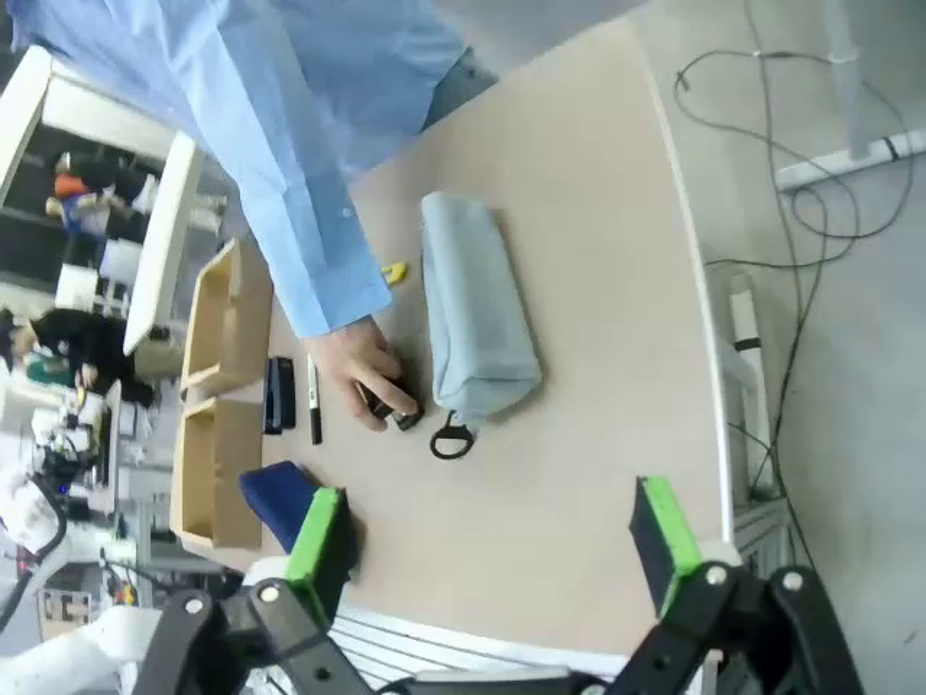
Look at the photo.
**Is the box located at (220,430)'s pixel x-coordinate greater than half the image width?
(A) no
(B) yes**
A

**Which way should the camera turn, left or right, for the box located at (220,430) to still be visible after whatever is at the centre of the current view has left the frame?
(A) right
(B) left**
B

